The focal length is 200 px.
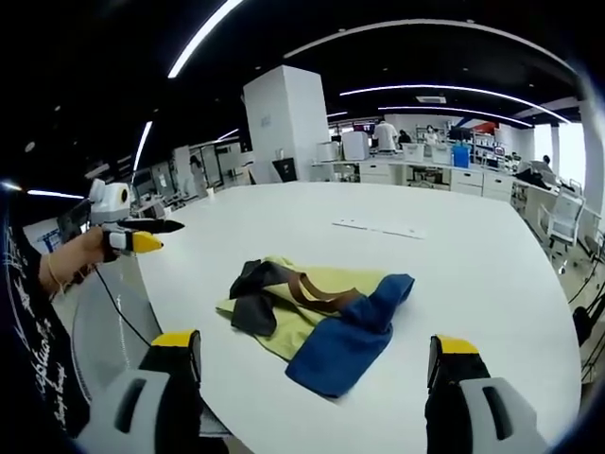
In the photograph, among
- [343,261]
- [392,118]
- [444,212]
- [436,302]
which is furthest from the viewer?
[392,118]

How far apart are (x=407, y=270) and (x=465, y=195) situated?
0.762 meters

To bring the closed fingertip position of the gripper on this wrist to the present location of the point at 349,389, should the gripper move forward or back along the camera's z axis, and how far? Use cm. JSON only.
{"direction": "forward", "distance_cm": 6.4}

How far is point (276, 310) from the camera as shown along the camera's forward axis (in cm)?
33.4

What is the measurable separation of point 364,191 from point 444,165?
1.585 m

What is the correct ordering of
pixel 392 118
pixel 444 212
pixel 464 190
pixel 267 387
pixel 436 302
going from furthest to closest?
pixel 392 118 → pixel 464 190 → pixel 444 212 → pixel 436 302 → pixel 267 387

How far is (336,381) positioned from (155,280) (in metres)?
0.595

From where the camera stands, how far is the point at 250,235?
67.1cm

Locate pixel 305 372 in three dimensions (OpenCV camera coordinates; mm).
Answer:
(-8, 168, 220)

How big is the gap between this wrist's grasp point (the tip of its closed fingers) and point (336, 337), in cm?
14.5

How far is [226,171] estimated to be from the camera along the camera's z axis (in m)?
6.139

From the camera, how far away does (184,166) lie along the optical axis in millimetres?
5210

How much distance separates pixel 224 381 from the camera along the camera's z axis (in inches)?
8.38

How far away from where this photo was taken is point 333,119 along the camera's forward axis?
5.807 meters

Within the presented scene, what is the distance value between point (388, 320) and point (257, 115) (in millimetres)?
3497

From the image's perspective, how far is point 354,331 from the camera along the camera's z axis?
256 mm

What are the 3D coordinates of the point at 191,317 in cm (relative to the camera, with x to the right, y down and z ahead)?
(-24.8, 15.3, 33.5)

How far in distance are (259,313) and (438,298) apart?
31.2 cm

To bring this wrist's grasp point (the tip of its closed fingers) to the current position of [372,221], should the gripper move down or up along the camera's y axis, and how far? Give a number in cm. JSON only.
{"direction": "up", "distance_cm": 12.3}

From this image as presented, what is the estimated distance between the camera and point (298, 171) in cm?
285.0

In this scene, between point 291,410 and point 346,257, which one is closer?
point 291,410

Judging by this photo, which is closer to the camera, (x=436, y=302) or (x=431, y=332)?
(x=431, y=332)

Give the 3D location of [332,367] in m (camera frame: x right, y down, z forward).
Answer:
(0.026, 0.160, 0.220)

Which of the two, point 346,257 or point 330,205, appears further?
point 330,205

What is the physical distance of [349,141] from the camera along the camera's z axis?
2.302 metres

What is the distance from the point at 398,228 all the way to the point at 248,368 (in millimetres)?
523

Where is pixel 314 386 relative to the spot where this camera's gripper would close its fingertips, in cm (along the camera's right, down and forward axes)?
(-0.8, 12.4, 7.4)
